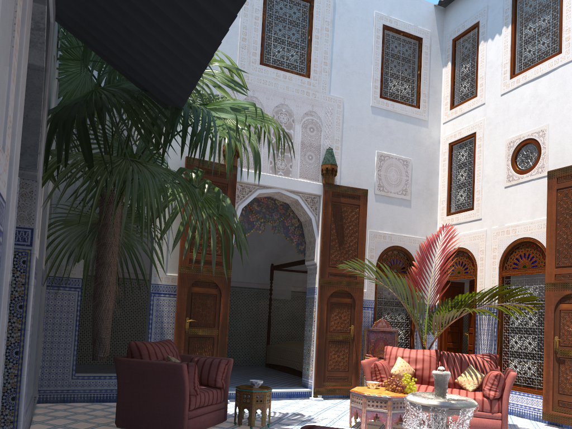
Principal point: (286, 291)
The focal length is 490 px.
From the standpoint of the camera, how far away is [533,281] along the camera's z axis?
7.78m

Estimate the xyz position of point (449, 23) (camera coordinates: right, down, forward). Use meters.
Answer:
(2.21, -3.62, 6.60)

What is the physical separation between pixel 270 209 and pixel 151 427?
310 centimetres

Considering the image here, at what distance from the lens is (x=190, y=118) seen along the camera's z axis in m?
3.62

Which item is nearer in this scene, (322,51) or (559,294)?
(559,294)

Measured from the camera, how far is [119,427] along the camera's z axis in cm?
370

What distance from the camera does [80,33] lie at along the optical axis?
276 centimetres

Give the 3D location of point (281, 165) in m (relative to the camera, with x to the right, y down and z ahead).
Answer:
(-0.05, -1.45, 5.62)

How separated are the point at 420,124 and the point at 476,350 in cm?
302

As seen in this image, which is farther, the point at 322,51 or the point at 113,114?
the point at 322,51

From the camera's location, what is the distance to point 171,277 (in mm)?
5059

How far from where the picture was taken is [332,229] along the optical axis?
5.78 metres

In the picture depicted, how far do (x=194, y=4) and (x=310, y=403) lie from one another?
4.18m

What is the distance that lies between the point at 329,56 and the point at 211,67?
152cm

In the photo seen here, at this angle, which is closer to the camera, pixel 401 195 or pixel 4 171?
pixel 4 171

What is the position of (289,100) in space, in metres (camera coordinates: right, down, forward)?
(0.04, -2.23, 5.68)

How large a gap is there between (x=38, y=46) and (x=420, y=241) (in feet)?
16.5

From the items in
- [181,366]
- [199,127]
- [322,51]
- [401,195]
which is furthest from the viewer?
[401,195]

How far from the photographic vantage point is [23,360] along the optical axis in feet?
8.10

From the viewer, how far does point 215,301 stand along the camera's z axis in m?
5.17

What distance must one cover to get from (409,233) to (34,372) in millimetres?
4588

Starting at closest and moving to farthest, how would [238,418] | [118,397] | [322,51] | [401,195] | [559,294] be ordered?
[118,397], [238,418], [559,294], [322,51], [401,195]

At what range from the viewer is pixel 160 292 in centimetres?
501
